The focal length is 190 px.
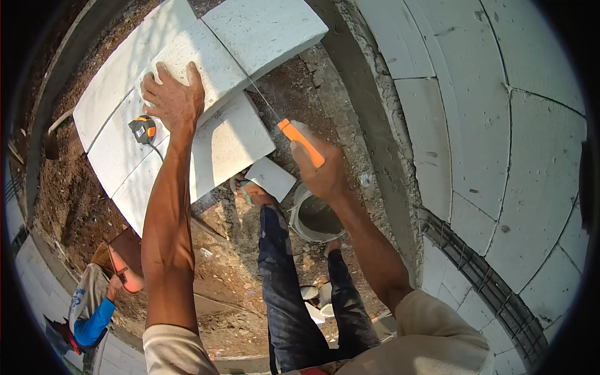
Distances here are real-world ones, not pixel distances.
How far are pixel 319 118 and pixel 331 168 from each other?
0.639 meters

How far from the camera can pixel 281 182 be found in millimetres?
826

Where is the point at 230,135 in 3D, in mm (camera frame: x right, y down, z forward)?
(-175, -126, 446)

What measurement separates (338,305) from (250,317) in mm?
1405

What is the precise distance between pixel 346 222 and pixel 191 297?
27.5 cm

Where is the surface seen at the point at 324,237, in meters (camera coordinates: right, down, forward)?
(0.109, 0.235, 0.860)

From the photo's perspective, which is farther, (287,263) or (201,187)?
(287,263)

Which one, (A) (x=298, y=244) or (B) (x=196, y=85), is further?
(A) (x=298, y=244)

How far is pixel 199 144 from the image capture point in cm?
43.9

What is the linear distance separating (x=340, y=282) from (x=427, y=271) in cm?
60.1

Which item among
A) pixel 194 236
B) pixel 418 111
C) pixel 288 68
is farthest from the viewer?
pixel 194 236

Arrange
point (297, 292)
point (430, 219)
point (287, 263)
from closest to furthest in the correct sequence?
1. point (297, 292)
2. point (287, 263)
3. point (430, 219)

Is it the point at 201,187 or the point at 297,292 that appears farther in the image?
the point at 297,292

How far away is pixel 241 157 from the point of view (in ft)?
1.559

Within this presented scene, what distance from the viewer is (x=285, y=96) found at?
805mm

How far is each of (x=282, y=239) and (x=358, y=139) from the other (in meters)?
0.590

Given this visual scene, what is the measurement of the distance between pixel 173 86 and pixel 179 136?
0.102 m

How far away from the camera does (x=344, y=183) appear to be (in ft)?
1.081

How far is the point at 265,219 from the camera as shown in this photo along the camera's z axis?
0.775 m

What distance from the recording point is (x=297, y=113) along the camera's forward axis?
0.847m

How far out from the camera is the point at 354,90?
733 mm

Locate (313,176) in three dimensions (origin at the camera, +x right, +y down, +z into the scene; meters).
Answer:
(0.020, -0.015, 0.306)

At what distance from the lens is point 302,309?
0.518 metres
